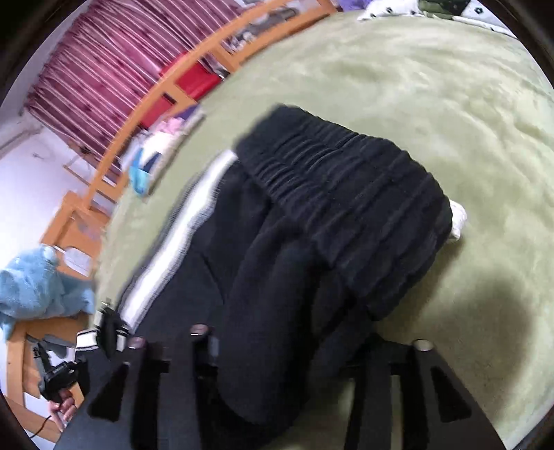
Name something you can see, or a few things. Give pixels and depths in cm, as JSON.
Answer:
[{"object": "pants", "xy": [312, 243], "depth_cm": 8.1}]

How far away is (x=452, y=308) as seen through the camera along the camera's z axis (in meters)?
0.075

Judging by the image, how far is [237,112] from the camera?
42.0cm

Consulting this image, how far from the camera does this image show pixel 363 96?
0.190 meters

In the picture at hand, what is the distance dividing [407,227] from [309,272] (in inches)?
1.60

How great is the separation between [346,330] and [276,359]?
0.030 meters

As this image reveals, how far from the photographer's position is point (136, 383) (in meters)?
0.044

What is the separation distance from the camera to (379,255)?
0.066m

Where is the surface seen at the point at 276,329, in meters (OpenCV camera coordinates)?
(-0.002, 0.037, 0.079)

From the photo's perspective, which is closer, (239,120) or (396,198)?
(396,198)

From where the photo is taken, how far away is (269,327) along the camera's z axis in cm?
8.0

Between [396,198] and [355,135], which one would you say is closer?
[396,198]

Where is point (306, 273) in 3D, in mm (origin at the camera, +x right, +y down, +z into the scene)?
(10, 14, 81)

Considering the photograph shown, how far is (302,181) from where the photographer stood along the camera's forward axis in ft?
0.297

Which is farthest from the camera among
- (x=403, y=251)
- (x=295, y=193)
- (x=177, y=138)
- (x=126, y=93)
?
(x=126, y=93)

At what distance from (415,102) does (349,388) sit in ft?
0.757

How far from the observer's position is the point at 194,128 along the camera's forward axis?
1.987ft

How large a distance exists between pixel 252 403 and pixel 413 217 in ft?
0.317
